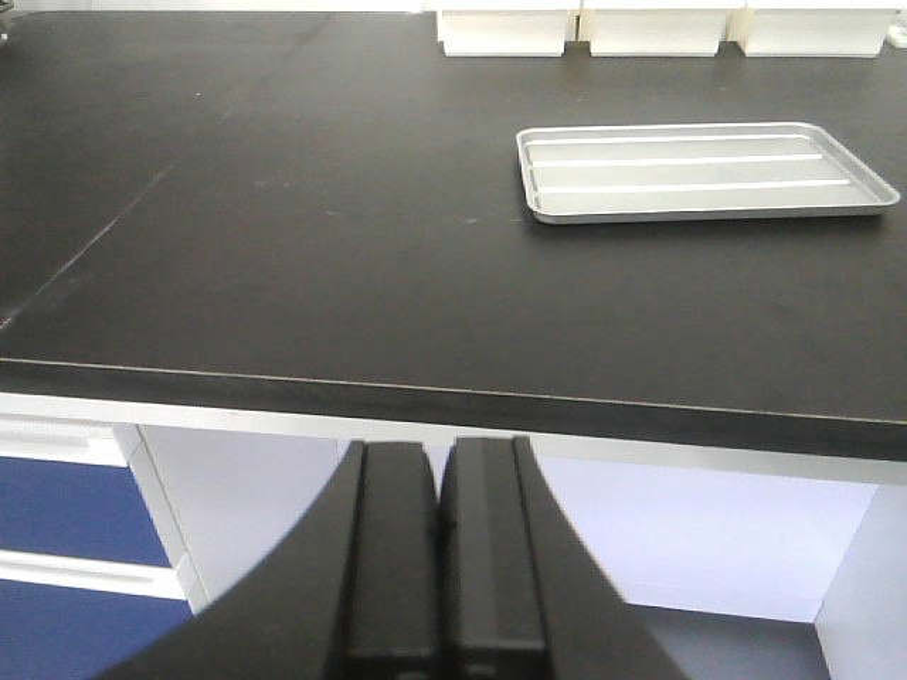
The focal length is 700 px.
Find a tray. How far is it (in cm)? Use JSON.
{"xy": [638, 173], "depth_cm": 50.5}
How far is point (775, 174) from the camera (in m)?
0.50
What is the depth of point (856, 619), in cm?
86.7
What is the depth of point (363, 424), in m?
0.35
